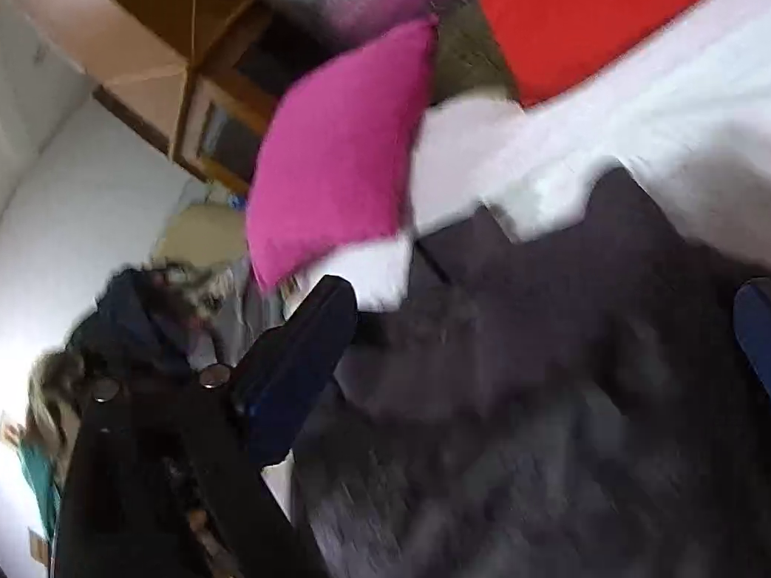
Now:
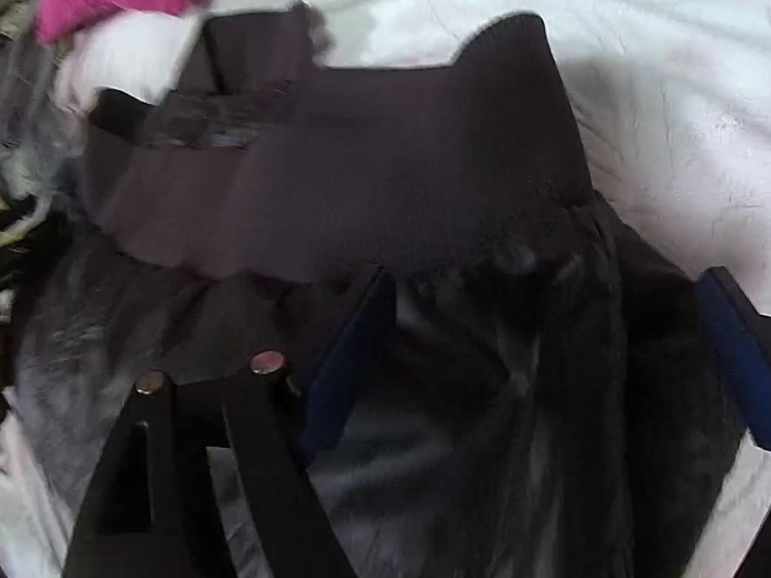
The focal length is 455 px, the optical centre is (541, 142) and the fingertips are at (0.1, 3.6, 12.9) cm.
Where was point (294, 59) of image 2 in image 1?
[494, 243]
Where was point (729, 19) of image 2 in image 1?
[756, 81]
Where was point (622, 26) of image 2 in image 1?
[693, 127]
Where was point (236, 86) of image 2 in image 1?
[458, 277]
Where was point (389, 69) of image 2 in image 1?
[556, 230]
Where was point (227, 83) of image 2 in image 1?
[450, 277]
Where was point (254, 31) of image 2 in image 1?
[456, 235]
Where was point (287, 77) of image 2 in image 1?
[493, 257]
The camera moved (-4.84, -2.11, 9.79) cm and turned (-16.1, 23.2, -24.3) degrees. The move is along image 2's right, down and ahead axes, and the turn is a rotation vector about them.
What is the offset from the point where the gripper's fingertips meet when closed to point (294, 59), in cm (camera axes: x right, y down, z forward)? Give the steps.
Same point in image 1: (494, 243)
Lens distortion: too large to triangulate
Estimated depth ≈ 24.5 cm
Right of the camera ≈ -15.0 cm
Down from the camera ≈ -5.1 cm
From the fingertips = (right, down, depth) − fingertips = (-15.0, -5.1, 24.5) − (0.1, 3.6, 12.9) = (-15.1, -8.7, 11.6) cm
Between the fingers? no
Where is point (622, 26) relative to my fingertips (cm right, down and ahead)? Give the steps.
Same point in image 1: (693, 127)
Lens distortion: small
Without the rotation = (693, 127) rotated by (16.1, -23.2, 24.3) degrees = (529, 26)
Shift in x = 529 − 622 = -93 px
Pixels from centre = 529 − 541 = -12 px
Depth = (focal length × move right − pixels from centre × move ahead) / shift = (455 × (-4.84) − (-12) × 9.79) / (-93) = (-2202.2 − (-117.48)) / (-93) = -2084.72 / (-93) = 22.4 cm
Right of the camera ≈ 4.2 cm
Down from the camera ≈ -5.9 cm
From the fingertips = (right, down, depth) − fingertips = (4.2, -5.9, 22.4) − (0.1, 3.6, 12.9) = (4.1, -9.5, 9.5) cm
Between the fingers? no
